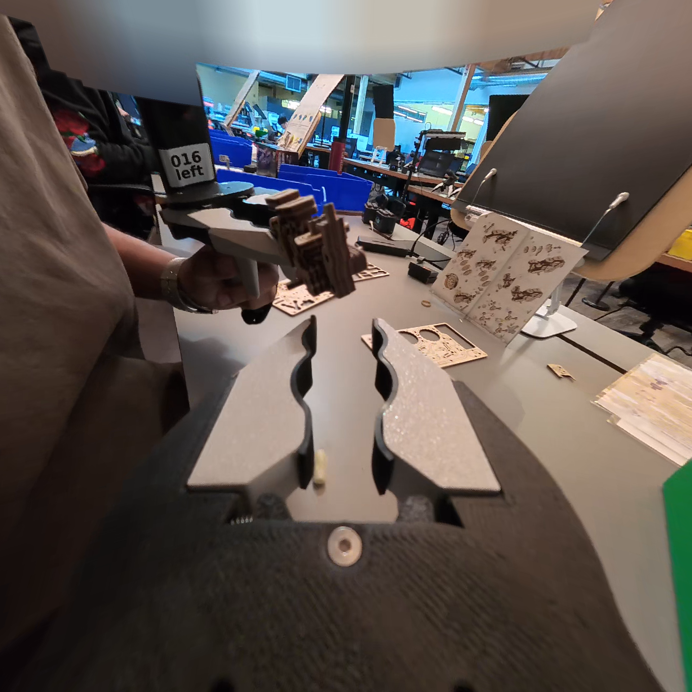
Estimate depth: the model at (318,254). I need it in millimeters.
Depth: 122 millimeters.
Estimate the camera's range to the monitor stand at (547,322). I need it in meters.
Depth: 0.551 meters.
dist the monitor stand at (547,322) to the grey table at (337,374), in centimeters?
Close to 45.5 centimeters.
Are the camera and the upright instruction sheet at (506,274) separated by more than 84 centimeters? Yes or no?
No
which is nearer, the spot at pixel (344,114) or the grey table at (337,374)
The grey table at (337,374), by the look of it.
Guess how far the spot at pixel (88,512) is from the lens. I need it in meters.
Close to 0.172 meters.
